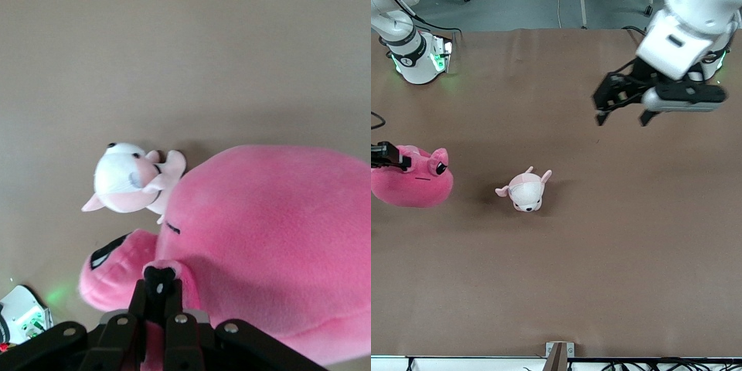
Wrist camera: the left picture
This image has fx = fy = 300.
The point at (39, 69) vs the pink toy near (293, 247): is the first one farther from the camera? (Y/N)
Y
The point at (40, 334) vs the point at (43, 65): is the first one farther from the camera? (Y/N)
N
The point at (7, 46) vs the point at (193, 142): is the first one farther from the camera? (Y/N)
Y
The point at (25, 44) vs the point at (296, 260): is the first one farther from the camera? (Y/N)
Y
